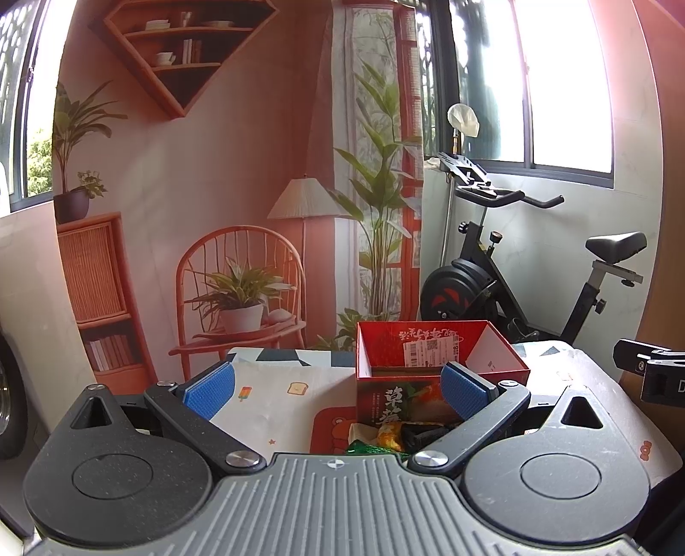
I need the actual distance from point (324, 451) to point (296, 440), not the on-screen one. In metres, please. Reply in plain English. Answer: The actual distance between point (324, 451) and point (296, 440) is close to 0.057 meters.
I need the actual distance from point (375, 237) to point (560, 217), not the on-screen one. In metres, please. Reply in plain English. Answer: The actual distance between point (375, 237) and point (560, 217) is close to 0.854 meters.
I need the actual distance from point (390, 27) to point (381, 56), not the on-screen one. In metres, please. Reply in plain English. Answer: The actual distance between point (390, 27) and point (381, 56) is close to 0.163 meters.
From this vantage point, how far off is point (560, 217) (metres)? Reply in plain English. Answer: The camera's distance to point (560, 217) comes out to 1.127 meters.
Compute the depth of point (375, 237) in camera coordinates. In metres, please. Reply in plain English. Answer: Point (375, 237) is at a depth of 1.117 meters.
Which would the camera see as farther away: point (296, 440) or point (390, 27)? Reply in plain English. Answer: Between point (296, 440) and point (390, 27), the greater distance from the camera belongs to point (390, 27).
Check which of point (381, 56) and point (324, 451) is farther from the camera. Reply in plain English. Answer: Comparing point (381, 56) with point (324, 451), the object at greater depth is point (381, 56).
